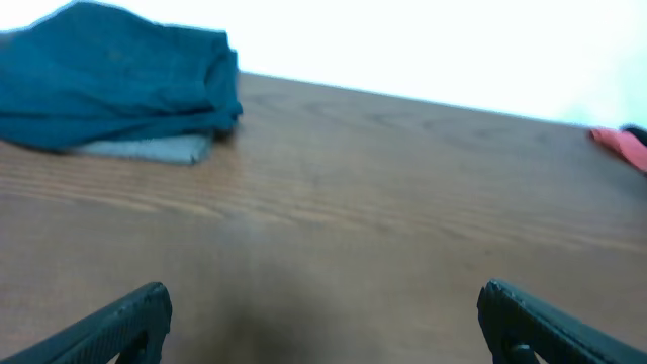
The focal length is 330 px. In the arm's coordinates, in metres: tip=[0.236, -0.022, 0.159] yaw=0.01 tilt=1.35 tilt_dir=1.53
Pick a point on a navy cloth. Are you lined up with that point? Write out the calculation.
Navy cloth: at (113, 77)
Spot straight below the gripper: below the picture
Error right in the picture ~ -0.236 m
Error up in the picture ~ 0.330 m
Picture right, in the arm's axes = (cos(yaw), sin(yaw)) = (cos(0.01), sin(0.01)) = (1.000, 0.010)
Picture up, in the arm's axes = (-sin(yaw), cos(yaw)) = (-0.010, 1.000)
Move = error right * picture right + error up * picture up = -0.236 * (1.000, 0.010) + 0.330 * (-0.010, 1.000) = (-0.239, 0.328) m
Goal = tip + move = (0.236, -0.022) + (-0.239, 0.328) = (-0.003, 0.306) m
Distance to move = sqrt((-0.239)**2 + 0.328**2) = 0.406 m
Lined up (within 0.02 m)? 0.406 >= 0.02, so no
